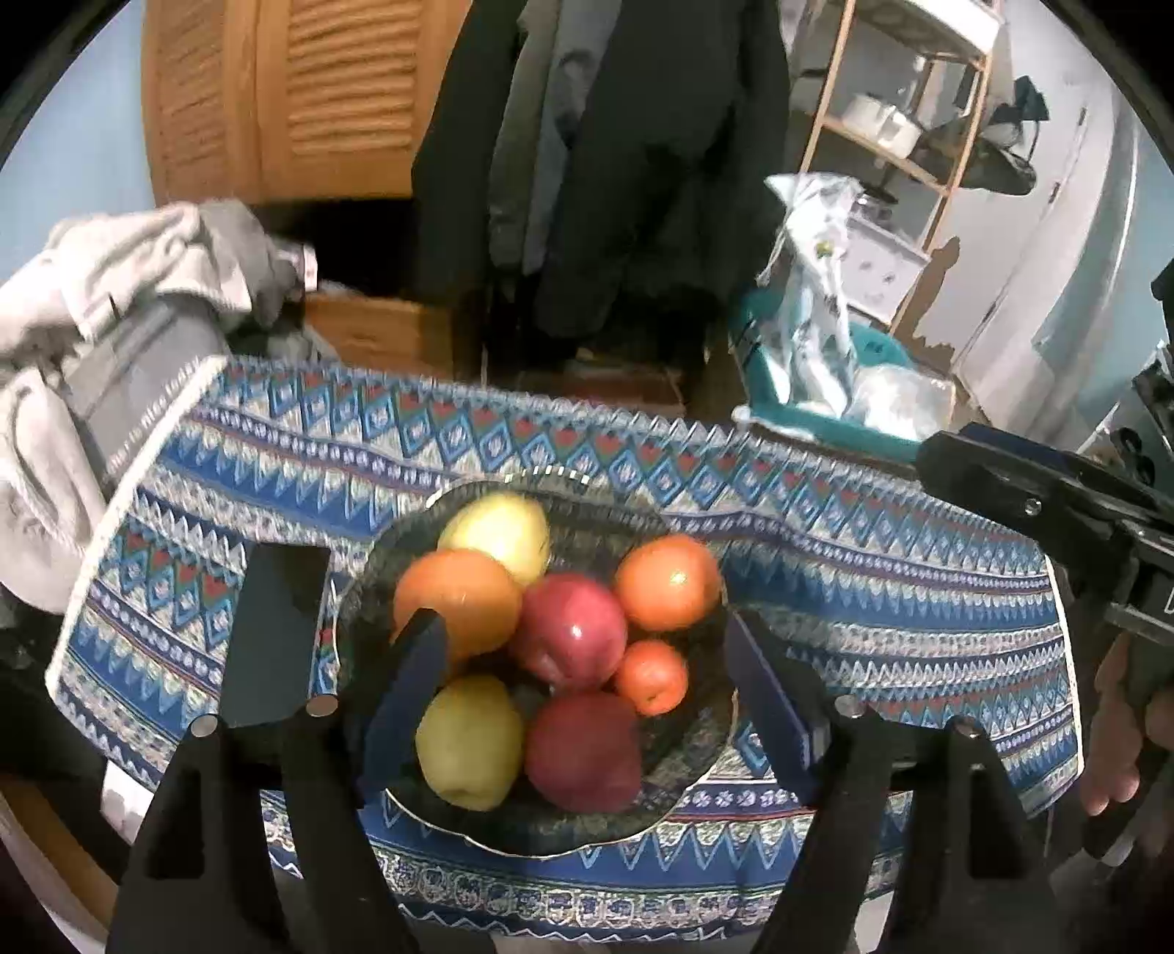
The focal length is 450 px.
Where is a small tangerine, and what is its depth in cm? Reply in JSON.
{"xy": [650, 674], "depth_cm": 24.2}
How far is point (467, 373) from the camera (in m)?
0.838
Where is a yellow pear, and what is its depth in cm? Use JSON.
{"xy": [507, 525], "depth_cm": 26.7}
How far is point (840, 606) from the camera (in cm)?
33.0
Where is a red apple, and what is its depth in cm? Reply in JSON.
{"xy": [573, 630], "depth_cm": 23.3}
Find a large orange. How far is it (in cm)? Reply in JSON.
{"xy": [456, 595], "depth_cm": 20.2}
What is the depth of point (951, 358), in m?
1.409
